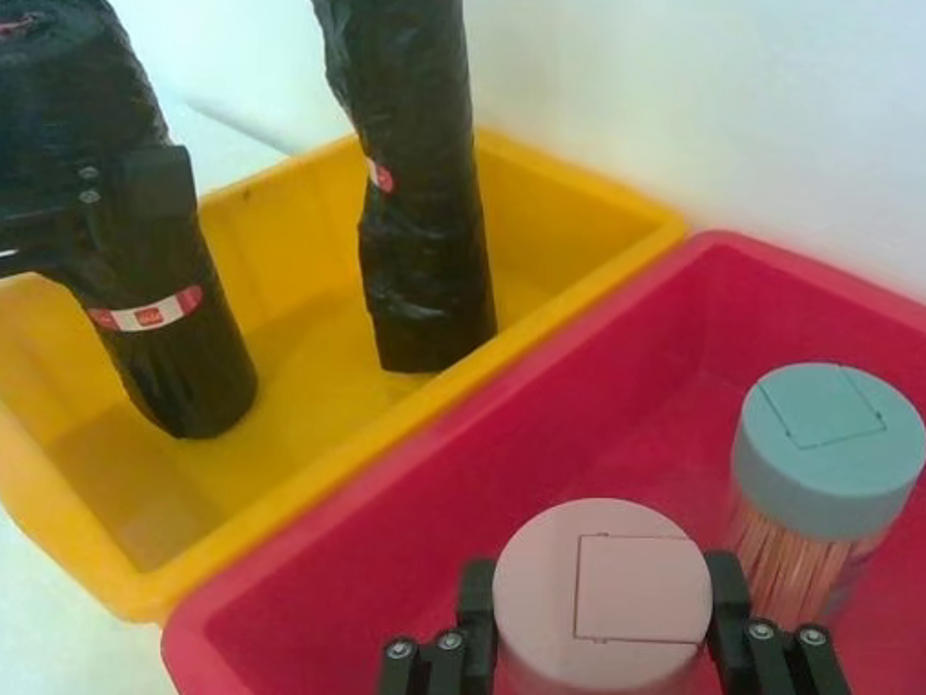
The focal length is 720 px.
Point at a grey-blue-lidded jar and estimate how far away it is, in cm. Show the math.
Position in the image: (832, 442)
Opposite edges: (732, 454), (886, 530)
Span in pixels = sqrt((886 - 732)^2 + (530 - 454)^2) = 172 px
Actual span ≈ 4.4 cm
Distance = focal length * actual span / span in pixels = 720 * 4.4 / 172 = 18.4 cm
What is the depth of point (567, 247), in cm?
33.8
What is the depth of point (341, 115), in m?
0.427
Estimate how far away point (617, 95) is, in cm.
30.2
